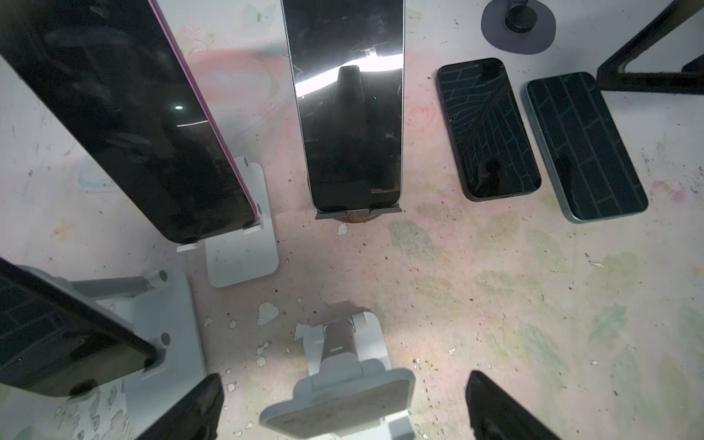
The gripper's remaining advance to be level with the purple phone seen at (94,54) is 71 millimeters.
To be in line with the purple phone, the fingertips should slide 112 millimeters to the left.
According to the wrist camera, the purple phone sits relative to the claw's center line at 106 millimeters up.
